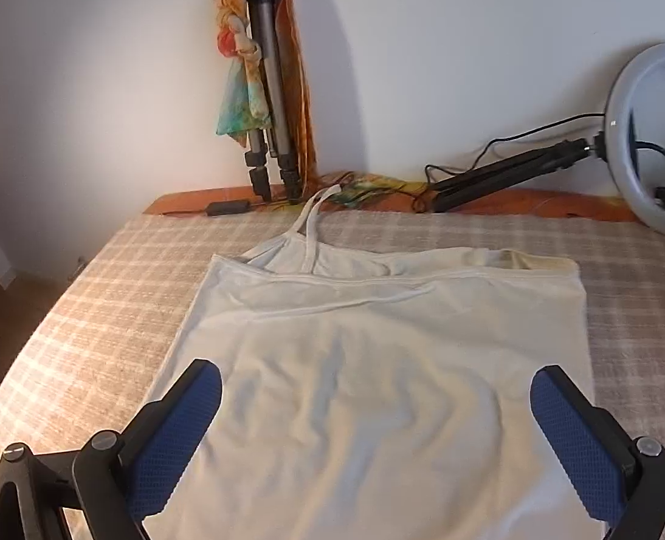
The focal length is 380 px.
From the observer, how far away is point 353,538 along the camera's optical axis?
19.0 centimetres

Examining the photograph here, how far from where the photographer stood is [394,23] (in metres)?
0.362

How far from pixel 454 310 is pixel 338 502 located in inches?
7.65

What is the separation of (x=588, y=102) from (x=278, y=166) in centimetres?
41.2

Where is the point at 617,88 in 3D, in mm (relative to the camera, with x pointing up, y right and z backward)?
(207, 321, -298)

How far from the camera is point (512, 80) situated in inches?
14.26

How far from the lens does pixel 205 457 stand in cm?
24.9

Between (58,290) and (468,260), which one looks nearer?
(468,260)

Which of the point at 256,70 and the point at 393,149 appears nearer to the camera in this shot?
the point at 256,70

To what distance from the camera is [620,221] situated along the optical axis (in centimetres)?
37.1

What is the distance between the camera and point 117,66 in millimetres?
490

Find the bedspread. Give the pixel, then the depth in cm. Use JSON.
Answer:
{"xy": [82, 319], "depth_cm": 40.5}

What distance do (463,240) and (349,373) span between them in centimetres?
20.4

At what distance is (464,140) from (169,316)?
40.9cm

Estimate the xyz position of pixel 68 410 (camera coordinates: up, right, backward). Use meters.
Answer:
(-0.150, -0.281, -0.302)

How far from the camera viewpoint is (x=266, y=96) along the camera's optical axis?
41.1cm

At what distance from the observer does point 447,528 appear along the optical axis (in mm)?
182

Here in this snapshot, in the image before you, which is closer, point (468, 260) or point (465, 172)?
point (468, 260)

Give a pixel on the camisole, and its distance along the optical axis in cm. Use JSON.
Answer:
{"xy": [374, 379], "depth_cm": 28.6}
